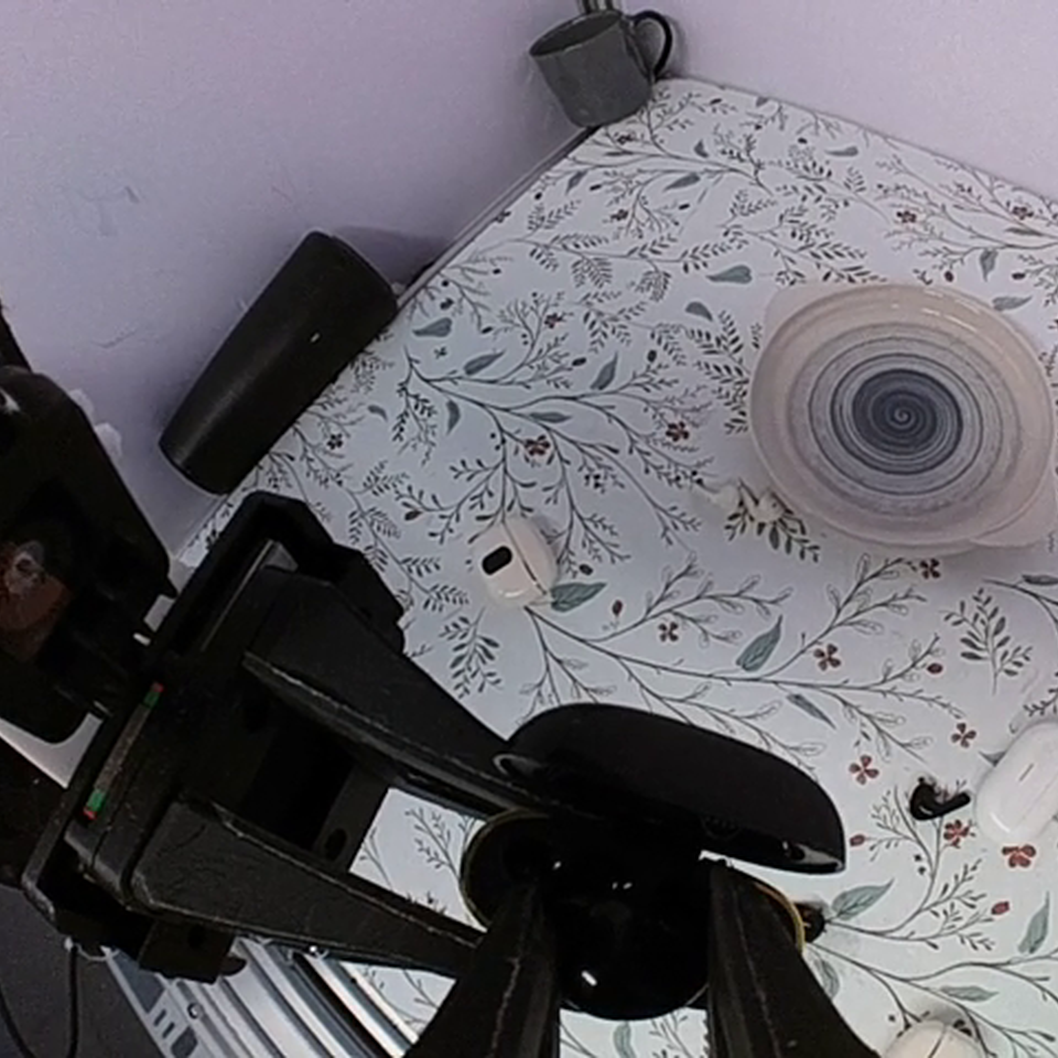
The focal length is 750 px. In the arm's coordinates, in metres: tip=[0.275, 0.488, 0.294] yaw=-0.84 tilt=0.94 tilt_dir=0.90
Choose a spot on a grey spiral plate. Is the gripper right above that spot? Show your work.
Grey spiral plate: at (898, 397)
Where the gripper would land: (757, 888)
Error right in the image ≈ 0.109 m
Error up in the image ≈ 0.264 m
Image right, in the arm's axes = (cos(yaw), sin(yaw)) = (cos(-0.84), sin(-0.84)) = (0.667, -0.745)
Image up, in the arm's axes = (-sin(yaw), cos(yaw)) = (0.745, 0.667)
Move = error right × image right + error up × image up = 0.109 × (0.667, -0.745) + 0.264 × (0.745, 0.667) = (0.269, 0.095) m
Target = tip + move = (0.275, 0.488) + (0.269, 0.095) = (0.544, 0.583) m
Length of the move = √(0.269² + 0.095²) = 0.285 m
Lined up (within 0.02 m)? 0.285 ≥ 0.02, so no
